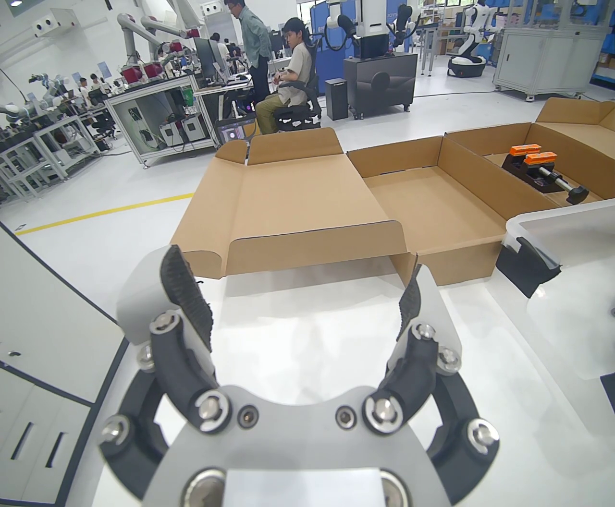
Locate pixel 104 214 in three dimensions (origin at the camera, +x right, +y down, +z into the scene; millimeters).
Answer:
(-1887, -408, 2139)

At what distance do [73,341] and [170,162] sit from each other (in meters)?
2.591

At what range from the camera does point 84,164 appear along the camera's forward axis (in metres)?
3.644

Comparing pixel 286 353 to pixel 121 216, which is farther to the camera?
pixel 121 216

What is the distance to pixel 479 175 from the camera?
1.309 ft

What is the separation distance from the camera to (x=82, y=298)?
0.995 m

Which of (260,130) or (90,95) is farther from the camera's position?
(90,95)

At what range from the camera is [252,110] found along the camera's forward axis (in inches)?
122.50

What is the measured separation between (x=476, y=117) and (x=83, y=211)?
15.102ft

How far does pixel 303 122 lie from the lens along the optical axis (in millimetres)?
3035

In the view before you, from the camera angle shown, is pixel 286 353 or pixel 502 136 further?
pixel 502 136

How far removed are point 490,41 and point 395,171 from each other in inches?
286.49

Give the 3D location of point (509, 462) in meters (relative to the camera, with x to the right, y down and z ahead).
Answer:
(0.172, 0.168, 0.164)

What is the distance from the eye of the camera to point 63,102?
12.570 ft

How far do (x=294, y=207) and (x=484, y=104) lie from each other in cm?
408.7

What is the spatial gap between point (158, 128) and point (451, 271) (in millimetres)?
3679

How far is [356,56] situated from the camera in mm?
3003

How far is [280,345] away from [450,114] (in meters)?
3.706

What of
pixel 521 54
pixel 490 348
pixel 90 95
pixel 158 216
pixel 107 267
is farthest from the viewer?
pixel 90 95

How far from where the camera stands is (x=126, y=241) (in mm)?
1742

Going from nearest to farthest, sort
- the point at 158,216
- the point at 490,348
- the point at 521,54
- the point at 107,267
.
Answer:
the point at 490,348, the point at 107,267, the point at 158,216, the point at 521,54

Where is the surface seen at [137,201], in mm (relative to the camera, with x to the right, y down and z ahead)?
(-1610, -546, 2215)

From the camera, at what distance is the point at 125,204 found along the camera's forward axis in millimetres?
2228
